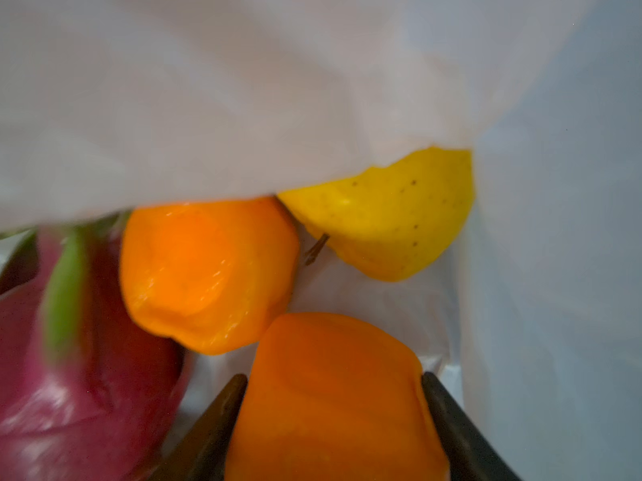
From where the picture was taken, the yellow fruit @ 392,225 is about 8 centimetres away.
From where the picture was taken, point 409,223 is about 8 centimetres away.
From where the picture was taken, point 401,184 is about 7 centimetres away.
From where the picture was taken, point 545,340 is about 12 centimetres away.
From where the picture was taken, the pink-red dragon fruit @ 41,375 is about 10 centimetres away.
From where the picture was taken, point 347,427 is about 7 centimetres away.
